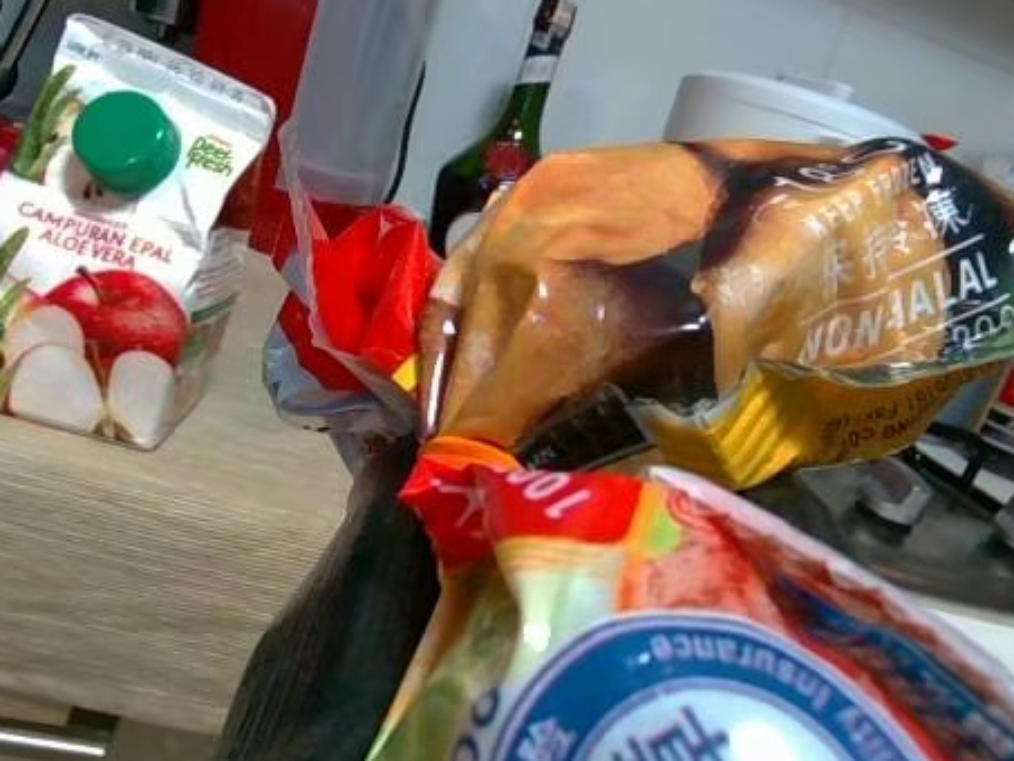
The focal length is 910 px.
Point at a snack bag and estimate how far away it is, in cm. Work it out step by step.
Location: (101, 287)
Opposite edges: (47, 423), (186, 59)
Apparent span = √((186 − 47)² + (423 − 59)²) = 390 px
True span ≈ 11.6 cm
Depth = focal length × true span / apparent span = 910 × 11.6 / 390 = 27.1 cm
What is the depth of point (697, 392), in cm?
6.8
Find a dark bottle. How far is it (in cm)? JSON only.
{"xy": [509, 148], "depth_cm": 69.2}
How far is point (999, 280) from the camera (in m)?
0.077
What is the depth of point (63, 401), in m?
0.265
